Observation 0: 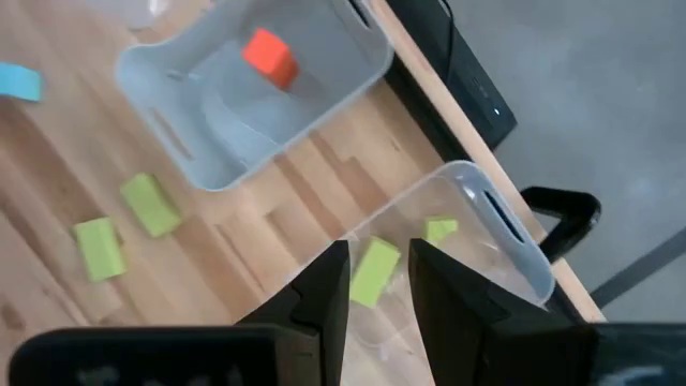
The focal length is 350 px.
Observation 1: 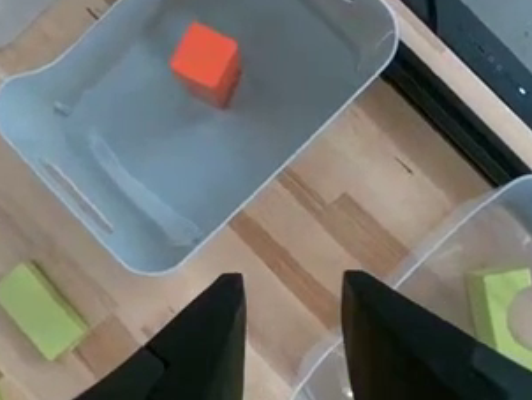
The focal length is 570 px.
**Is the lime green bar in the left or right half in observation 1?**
Right.

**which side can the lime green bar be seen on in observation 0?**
Left.

